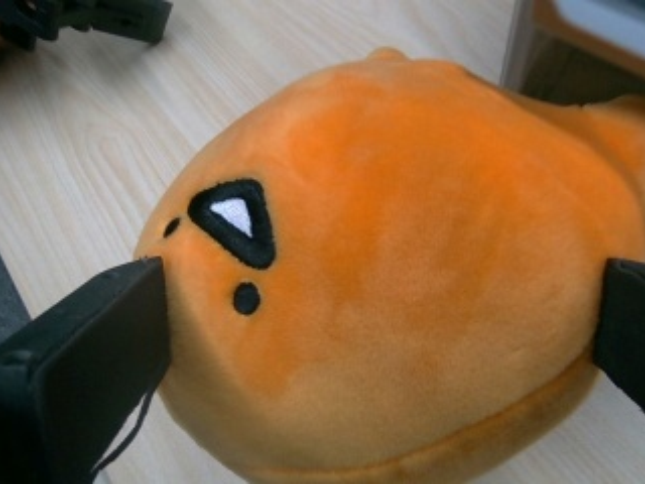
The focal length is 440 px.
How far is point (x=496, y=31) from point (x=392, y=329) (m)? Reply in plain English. It's about 0.216 m.
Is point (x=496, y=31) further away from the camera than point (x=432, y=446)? Yes.
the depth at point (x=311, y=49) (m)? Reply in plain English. Depth: 0.245 m.
